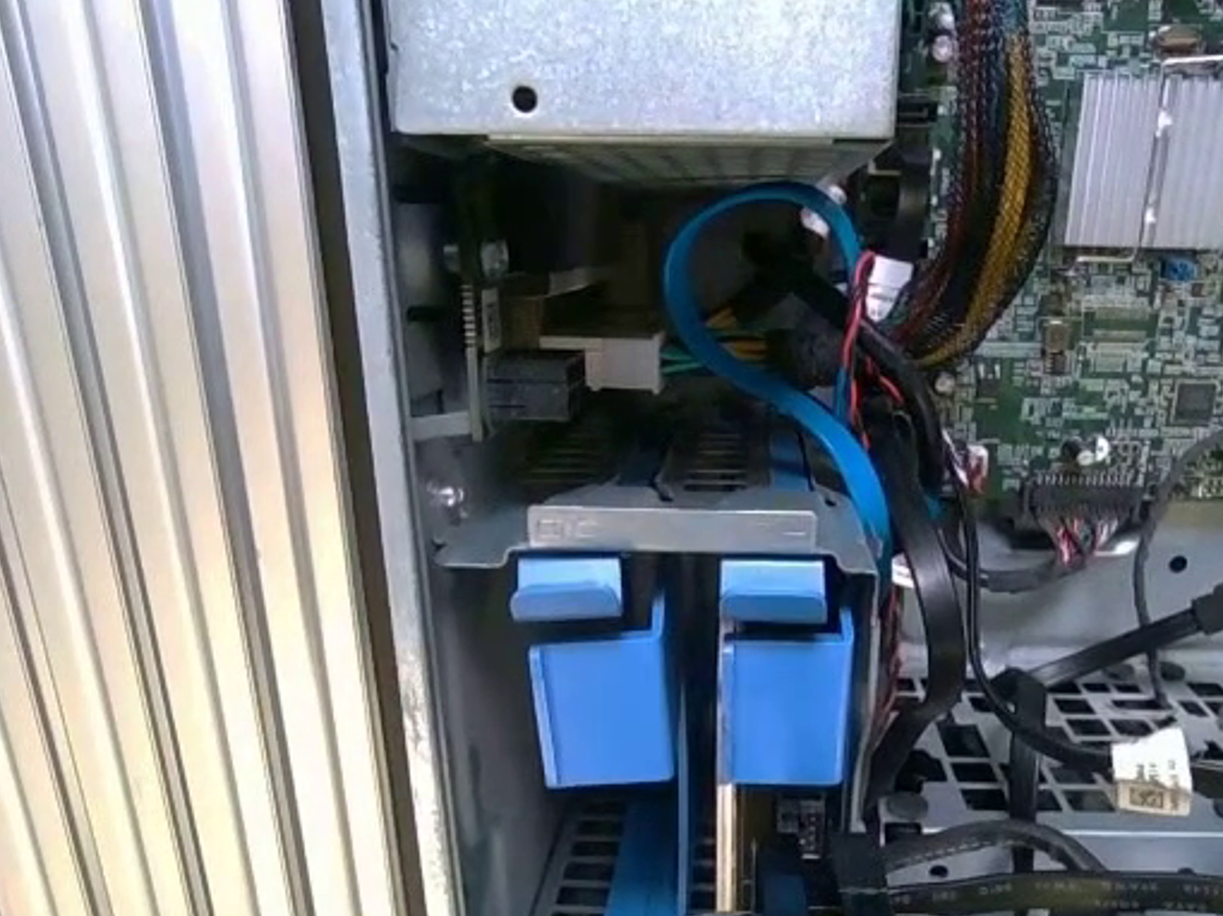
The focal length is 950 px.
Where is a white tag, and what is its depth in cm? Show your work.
Position in the image: (1154, 782)
Edge pixels: (1113, 778), (1187, 769)
Apparent size = √((1187 - 1113)² + (778 - 769)²) = 75 px
Real size ≈ 1.3 cm
Depth = focal length · real size / apparent size = 950 · 1.3 / 75 = 16.5 cm
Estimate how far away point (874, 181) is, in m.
0.241
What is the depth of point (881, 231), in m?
0.238
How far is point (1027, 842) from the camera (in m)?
0.217
